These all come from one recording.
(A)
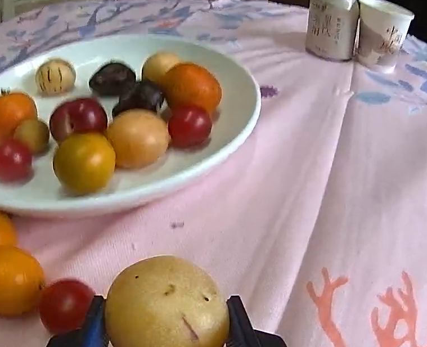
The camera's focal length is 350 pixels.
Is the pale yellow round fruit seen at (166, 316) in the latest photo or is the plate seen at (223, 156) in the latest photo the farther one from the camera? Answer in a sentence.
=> The more distant is the plate.
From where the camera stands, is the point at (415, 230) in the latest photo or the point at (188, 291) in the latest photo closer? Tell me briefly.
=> Should be the point at (188, 291) in the latest photo.
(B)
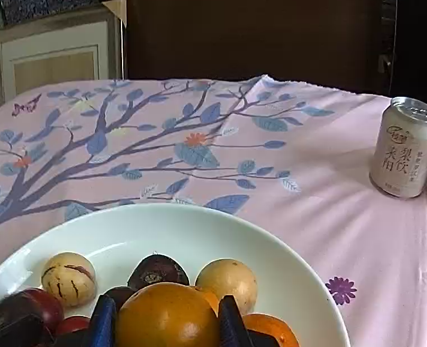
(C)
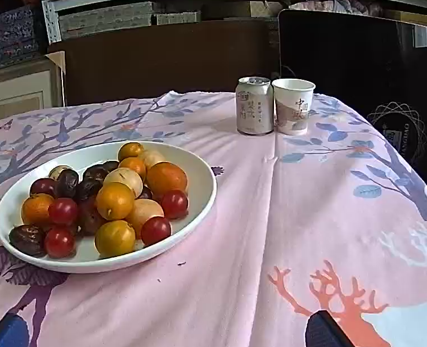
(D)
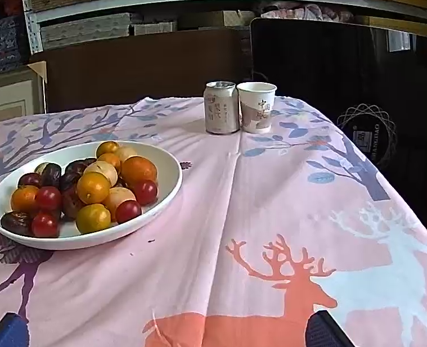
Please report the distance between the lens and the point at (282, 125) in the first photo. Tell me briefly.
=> Close to 284 mm.
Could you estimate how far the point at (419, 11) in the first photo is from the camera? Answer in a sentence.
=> The point at (419, 11) in the first photo sits about 878 mm away.
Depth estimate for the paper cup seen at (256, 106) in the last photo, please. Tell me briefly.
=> 613 mm, roughly.
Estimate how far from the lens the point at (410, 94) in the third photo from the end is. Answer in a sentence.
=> The point at (410, 94) in the third photo from the end sits about 911 mm away.
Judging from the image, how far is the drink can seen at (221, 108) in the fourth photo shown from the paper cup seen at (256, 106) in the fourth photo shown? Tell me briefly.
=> roughly 64 mm
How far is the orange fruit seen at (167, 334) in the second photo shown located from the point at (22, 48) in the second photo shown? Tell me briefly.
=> Around 1404 mm.
